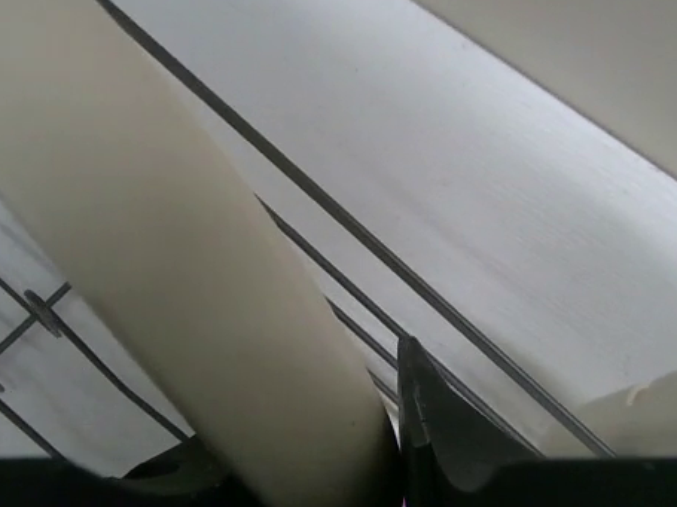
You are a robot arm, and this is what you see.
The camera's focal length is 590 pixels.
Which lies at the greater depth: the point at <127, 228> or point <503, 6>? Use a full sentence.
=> Between the point at <127, 228> and point <503, 6>, the object deeper in the scene is point <503, 6>.
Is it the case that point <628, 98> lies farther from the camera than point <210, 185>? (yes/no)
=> Yes.
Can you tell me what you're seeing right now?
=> I see a smooth cream-coloured object close up between the dark jaws of my gripper, with dark metal wires and a whitish surface behind it.
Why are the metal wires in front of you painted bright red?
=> The wires aren't red; they are dark grey.
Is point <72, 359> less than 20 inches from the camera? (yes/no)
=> Yes.
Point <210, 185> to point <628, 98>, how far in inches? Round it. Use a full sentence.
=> Point <210, 185> and point <628, 98> sit about 11 inches from each other.
